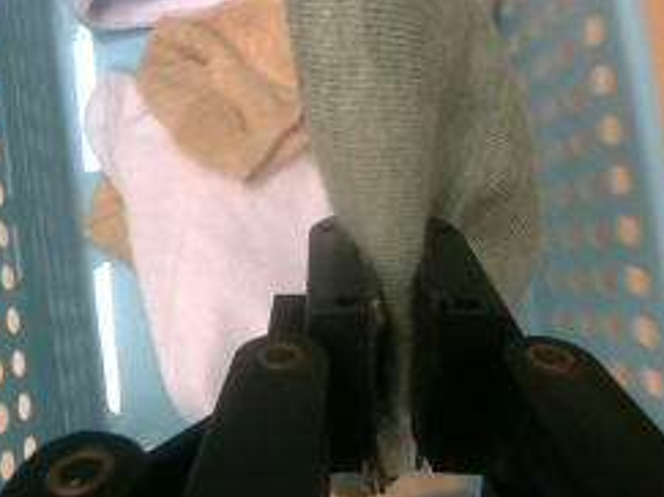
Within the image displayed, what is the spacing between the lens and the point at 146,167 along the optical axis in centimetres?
20.9

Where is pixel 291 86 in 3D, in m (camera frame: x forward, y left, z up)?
(0.221, 0.015, 0.061)

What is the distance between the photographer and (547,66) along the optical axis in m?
0.204

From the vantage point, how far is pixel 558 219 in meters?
0.213

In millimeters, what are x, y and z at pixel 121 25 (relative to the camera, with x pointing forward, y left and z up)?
(225, 81, 86)

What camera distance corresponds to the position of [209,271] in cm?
20.5

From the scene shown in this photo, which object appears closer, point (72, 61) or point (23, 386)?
point (23, 386)

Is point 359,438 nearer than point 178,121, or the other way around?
point 359,438

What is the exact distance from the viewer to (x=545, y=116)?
0.694 feet

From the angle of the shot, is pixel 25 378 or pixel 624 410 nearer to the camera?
pixel 624 410

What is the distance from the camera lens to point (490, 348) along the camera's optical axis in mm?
76

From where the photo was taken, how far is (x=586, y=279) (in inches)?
7.94

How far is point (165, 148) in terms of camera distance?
210mm

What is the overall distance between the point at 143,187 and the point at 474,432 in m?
0.162

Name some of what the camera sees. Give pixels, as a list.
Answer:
- green sock (413, 116)

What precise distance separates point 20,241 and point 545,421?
205 millimetres

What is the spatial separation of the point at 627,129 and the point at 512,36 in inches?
2.97

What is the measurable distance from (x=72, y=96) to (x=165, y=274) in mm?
84
